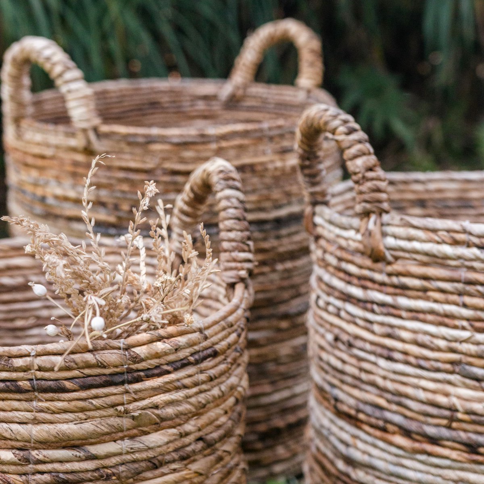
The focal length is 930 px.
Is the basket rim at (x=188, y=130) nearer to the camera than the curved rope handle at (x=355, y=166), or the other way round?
Between the curved rope handle at (x=355, y=166) and the basket rim at (x=188, y=130), the lens is nearest to the curved rope handle.

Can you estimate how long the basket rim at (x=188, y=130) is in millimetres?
The maximum extent of the basket rim at (x=188, y=130) is roughly 413 mm.

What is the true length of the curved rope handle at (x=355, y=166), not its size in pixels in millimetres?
Physically, the curved rope handle at (x=355, y=166) is about 173 mm in length.

